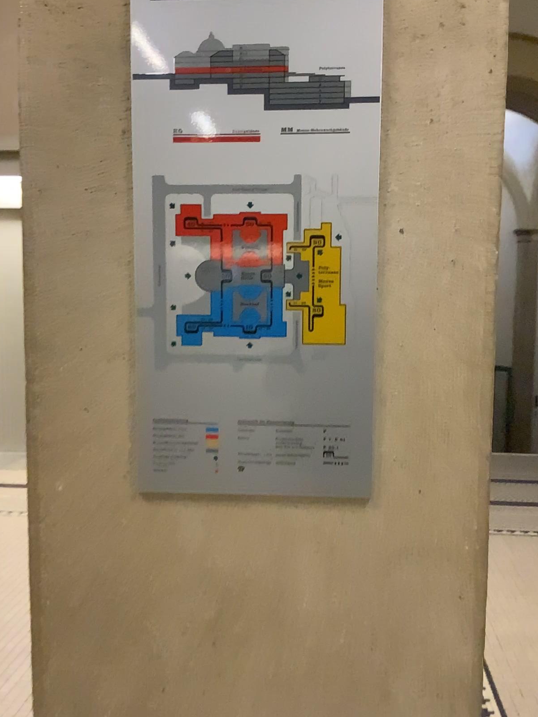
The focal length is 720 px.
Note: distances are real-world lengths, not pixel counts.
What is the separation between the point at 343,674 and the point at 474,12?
1166mm

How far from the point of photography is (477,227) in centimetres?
120

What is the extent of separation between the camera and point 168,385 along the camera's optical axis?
4.16 ft

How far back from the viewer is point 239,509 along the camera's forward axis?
1.28 metres

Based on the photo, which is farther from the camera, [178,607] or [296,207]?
[178,607]

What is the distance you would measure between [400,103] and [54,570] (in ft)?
3.38

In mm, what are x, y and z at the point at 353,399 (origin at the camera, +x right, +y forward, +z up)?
(146, 1239, -70)

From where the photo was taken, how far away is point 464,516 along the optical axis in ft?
4.10

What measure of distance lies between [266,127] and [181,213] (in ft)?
0.67

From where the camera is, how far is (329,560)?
4.20 ft

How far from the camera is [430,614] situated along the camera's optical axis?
127 cm

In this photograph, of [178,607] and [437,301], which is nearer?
[437,301]

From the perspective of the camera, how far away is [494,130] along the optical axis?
1205 millimetres

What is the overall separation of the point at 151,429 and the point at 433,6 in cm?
86

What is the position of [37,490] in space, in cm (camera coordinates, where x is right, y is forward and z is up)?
(-42, 131, -24)

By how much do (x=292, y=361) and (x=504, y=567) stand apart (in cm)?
318

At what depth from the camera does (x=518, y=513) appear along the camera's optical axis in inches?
189

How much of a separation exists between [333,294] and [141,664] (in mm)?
763

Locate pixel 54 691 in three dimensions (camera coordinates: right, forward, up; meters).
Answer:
(-0.40, 1.35, -0.62)

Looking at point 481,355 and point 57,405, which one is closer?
point 481,355

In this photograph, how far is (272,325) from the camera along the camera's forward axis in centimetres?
124
